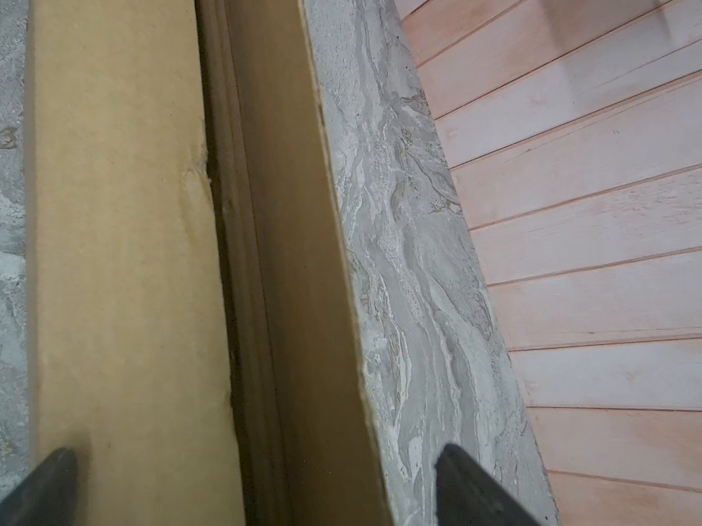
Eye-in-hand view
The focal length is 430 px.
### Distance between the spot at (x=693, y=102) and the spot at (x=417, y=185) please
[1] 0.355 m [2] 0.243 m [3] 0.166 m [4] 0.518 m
[2] 0.243 m

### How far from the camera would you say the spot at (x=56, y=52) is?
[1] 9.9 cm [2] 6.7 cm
[1] 9.9 cm

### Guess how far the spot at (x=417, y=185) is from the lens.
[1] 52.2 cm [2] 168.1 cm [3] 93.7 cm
[1] 52.2 cm

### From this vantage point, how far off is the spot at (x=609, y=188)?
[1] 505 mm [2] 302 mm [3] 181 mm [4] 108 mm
[1] 505 mm

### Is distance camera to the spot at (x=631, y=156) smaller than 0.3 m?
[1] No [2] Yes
[1] No

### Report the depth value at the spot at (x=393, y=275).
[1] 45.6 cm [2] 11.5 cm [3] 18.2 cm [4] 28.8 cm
[1] 45.6 cm

